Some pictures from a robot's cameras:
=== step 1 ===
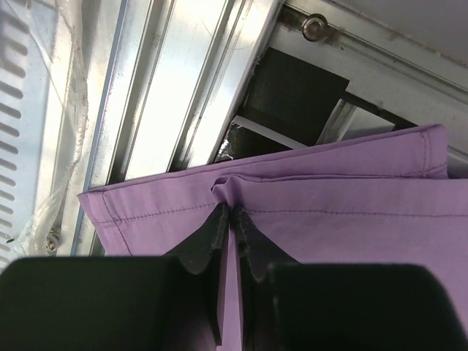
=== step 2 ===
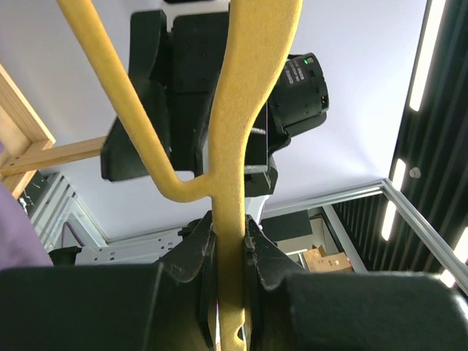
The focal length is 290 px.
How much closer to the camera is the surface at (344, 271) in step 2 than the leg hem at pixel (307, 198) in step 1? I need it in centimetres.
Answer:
10.9
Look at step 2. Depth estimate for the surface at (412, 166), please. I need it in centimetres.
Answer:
247.4
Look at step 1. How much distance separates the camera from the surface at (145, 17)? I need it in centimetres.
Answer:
12.1
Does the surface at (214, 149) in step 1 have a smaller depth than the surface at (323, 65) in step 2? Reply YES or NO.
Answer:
YES.
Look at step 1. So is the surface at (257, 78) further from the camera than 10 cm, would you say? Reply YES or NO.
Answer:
YES.
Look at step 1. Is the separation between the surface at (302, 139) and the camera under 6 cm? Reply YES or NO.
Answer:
NO.
